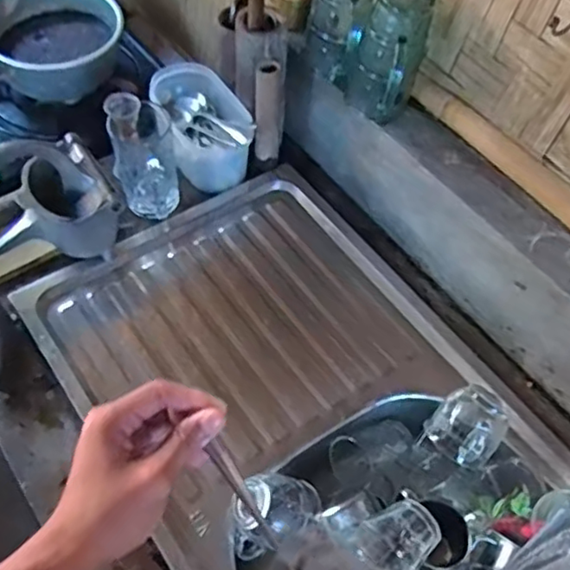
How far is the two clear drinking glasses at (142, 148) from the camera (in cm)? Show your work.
Endpoints: (132, 94), (152, 220)
Physical size ≈ 15.9 cm
Size in pixels = √((152 - 132)² + (220 - 94)²) = 128 px
Focal length ≈ 620 px
Depth = focal length · physical size / size in pixels = 620 · 15.9 / 128 = 77.0 cm
